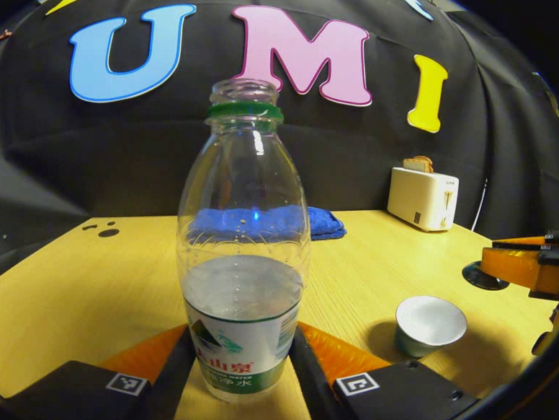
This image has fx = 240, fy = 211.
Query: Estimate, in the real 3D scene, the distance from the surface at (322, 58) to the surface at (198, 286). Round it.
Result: approximately 0.57 m
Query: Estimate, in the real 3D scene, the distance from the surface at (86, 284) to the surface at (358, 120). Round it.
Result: approximately 0.69 m
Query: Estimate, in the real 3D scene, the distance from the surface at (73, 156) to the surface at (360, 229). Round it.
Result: approximately 0.74 m
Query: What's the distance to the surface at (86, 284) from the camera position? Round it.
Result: approximately 0.24 m
